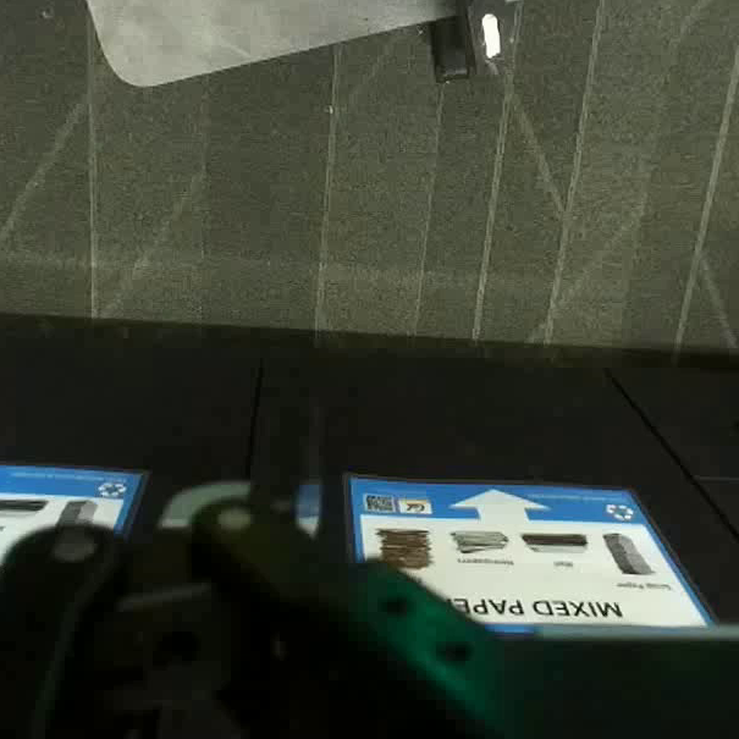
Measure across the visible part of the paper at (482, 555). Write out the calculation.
Real span: about 27.7 cm
Edges: (355, 550), (676, 564)
Apparent span = sqrt((676 - 355)^2 + (564 - 550)^2) = 321 px
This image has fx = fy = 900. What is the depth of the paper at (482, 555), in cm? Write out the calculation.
Distance = focal length * real span / apparent span = 900 * 27.7 / 321 = 77.7 cm
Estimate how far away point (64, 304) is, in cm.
124.3
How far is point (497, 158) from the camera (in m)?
1.22
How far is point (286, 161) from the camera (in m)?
1.20
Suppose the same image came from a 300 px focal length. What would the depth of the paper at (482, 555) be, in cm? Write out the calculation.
Distance = focal length * real span / apparent span = 300 * 27.7 / 321 = 25.9 cm
